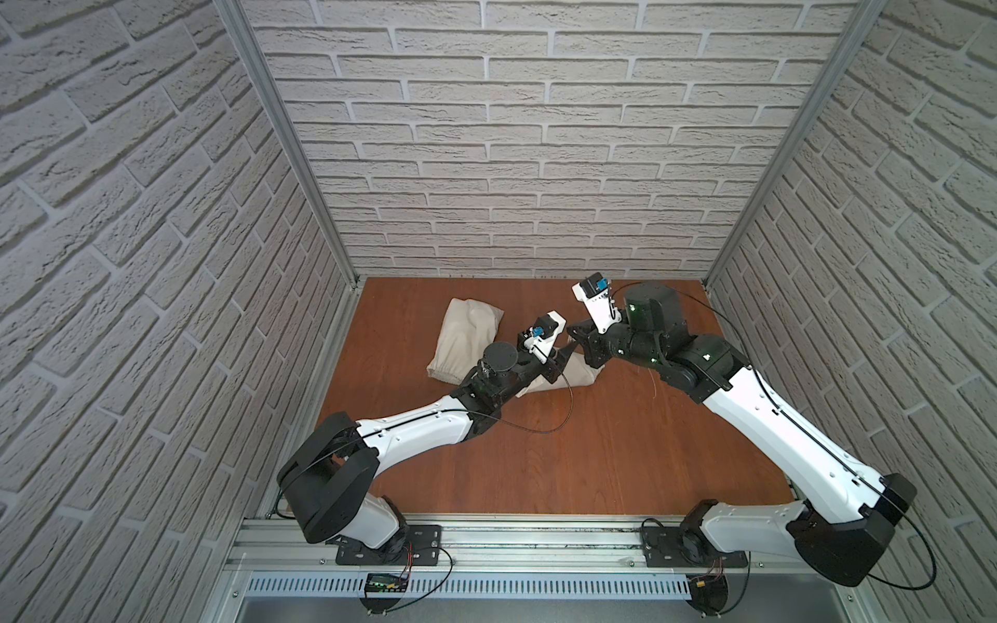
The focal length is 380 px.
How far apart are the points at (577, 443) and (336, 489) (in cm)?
59.3
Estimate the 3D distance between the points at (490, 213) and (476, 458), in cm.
65.9
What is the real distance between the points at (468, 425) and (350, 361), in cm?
58.9
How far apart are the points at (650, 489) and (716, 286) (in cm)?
73.5
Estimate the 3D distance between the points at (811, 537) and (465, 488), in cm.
61.4
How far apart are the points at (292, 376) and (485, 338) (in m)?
0.492
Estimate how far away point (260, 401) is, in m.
0.822
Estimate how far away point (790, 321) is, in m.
0.912
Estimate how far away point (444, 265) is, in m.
1.232
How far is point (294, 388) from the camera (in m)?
0.961
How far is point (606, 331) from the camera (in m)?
0.606
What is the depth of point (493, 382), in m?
0.596
